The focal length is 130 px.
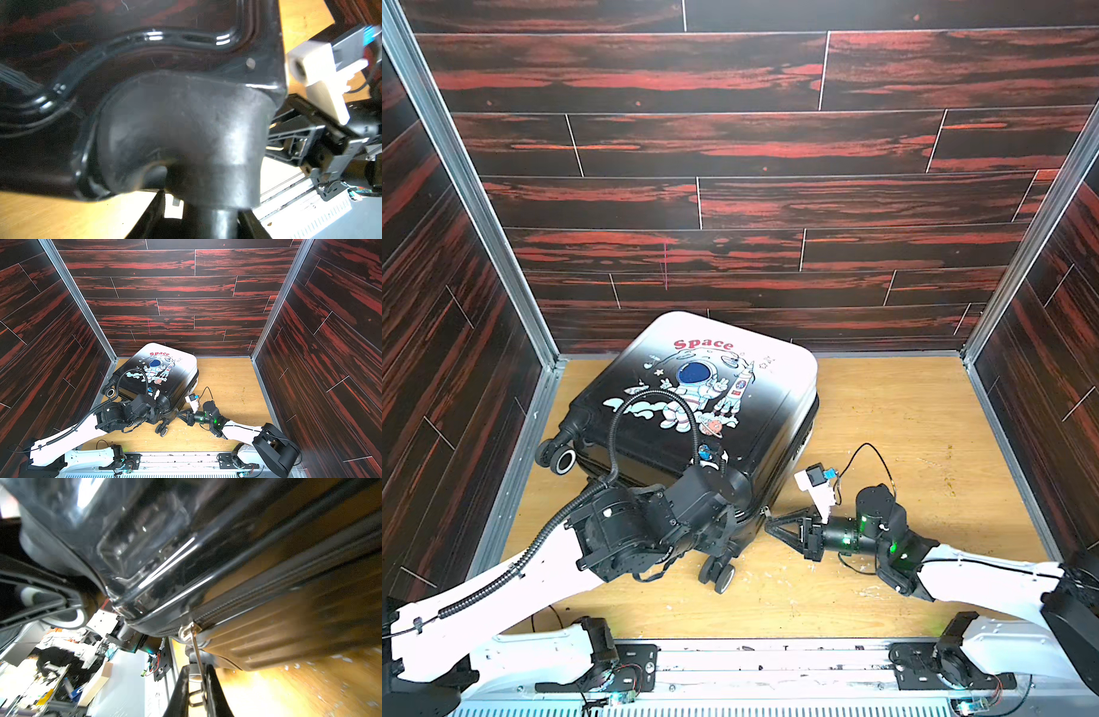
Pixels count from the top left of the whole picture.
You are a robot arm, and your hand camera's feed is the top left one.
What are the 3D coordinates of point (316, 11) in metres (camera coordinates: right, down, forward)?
(0.444, -0.359, 0.473)

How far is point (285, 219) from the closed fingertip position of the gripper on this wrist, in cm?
37.6

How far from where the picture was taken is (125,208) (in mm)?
283

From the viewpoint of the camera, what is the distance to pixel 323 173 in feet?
0.519

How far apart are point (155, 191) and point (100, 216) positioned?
11.4cm

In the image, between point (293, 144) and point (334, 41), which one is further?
point (293, 144)

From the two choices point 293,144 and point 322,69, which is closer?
point 322,69

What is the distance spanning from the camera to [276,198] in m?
0.338

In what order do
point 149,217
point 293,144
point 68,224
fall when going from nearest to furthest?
1. point 149,217
2. point 293,144
3. point 68,224

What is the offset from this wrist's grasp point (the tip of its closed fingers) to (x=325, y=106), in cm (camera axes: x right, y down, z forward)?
(14.4, -6.4, 4.9)

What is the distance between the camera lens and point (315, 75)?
0.390 feet

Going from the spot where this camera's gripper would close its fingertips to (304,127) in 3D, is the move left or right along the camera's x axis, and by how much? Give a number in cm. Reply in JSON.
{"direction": "right", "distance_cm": 13.3}

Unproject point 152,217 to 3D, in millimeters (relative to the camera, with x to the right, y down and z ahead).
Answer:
(-22, 51, 73)

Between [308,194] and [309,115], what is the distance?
12.10 inches

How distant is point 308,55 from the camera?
115mm

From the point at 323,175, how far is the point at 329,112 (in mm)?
73

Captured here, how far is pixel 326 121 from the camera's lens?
15.6 centimetres

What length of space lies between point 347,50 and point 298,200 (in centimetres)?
37.3

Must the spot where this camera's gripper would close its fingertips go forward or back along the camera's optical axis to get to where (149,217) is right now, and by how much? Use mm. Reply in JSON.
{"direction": "back", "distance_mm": 21}

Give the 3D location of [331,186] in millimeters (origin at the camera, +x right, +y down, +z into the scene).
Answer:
(353, 160, 337)

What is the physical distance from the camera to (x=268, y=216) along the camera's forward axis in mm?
326

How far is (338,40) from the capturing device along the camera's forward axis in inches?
4.26

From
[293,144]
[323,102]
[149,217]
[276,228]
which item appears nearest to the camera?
[149,217]

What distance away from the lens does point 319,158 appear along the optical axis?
16.1 cm

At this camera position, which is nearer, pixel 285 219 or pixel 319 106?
pixel 319 106

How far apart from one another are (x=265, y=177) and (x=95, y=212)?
394mm

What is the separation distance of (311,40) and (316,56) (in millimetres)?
27
